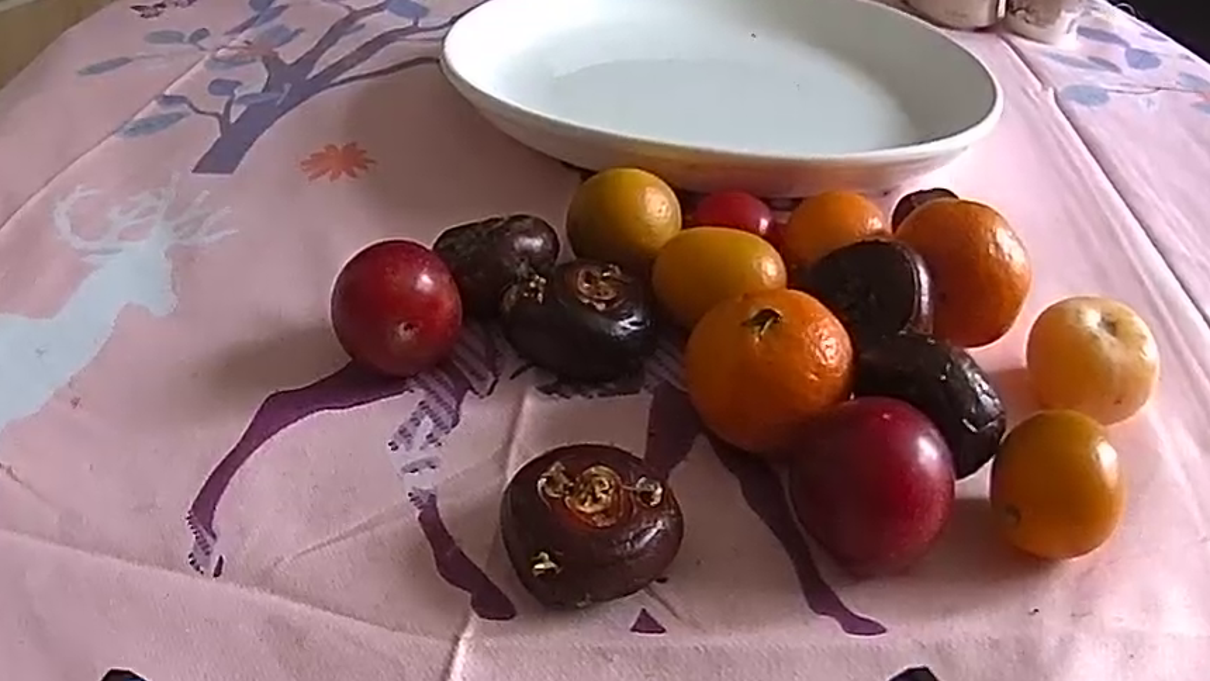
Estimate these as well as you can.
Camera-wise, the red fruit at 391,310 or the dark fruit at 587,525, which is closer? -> The dark fruit
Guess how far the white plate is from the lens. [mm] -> ~390 millimeters
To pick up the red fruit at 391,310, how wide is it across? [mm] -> ~37 millimeters
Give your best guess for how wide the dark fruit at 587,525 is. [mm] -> ~38 millimeters
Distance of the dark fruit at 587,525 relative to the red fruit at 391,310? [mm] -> ~90 millimeters
